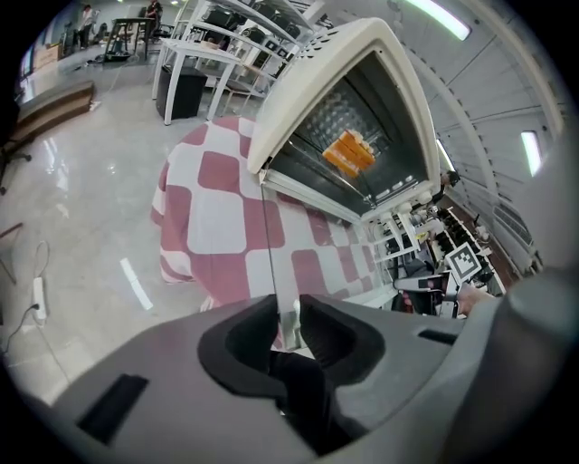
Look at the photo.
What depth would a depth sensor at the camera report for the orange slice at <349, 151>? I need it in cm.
21.7
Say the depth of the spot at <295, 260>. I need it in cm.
20.8
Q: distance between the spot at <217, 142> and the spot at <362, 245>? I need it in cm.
44.2
